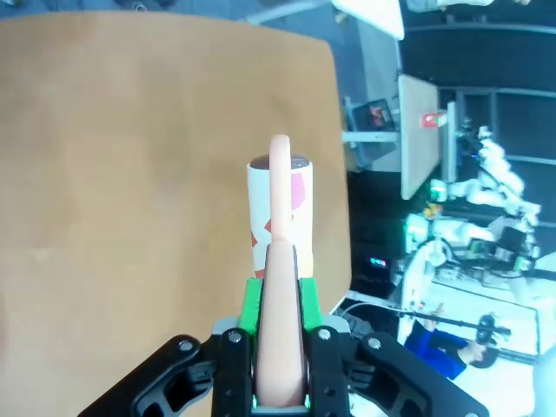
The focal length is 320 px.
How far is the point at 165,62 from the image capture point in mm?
306

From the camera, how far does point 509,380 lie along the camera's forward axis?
231.7 cm

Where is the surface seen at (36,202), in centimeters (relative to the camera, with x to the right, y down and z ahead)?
(-20.9, -0.9, 21.8)

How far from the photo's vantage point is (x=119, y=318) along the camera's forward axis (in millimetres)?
292

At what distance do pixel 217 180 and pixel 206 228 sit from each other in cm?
6.1

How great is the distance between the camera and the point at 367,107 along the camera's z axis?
1.787 m

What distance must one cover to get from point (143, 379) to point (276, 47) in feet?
1.603

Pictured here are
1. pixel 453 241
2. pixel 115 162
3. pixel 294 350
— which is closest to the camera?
pixel 294 350

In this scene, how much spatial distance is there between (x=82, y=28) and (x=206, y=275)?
0.321 metres

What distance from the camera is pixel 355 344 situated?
0.362 feet

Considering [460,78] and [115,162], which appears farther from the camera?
[460,78]

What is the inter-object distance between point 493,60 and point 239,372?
4.270 meters

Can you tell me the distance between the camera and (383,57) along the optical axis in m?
3.090

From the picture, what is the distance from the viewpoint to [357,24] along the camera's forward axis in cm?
251.0

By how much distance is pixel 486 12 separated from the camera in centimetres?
263.3

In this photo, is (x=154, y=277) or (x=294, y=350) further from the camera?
(x=154, y=277)

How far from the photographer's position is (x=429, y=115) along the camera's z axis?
1632mm

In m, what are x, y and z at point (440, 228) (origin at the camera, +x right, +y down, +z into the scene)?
(0.847, 0.077, 1.493)

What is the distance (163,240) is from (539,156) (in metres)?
4.294

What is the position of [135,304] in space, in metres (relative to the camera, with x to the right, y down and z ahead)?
(-0.153, 0.099, 0.309)

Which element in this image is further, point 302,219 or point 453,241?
point 453,241

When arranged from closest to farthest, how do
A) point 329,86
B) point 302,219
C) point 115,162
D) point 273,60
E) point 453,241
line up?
point 302,219 → point 115,162 → point 273,60 → point 329,86 → point 453,241

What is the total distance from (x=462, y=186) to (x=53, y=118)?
7.903ft
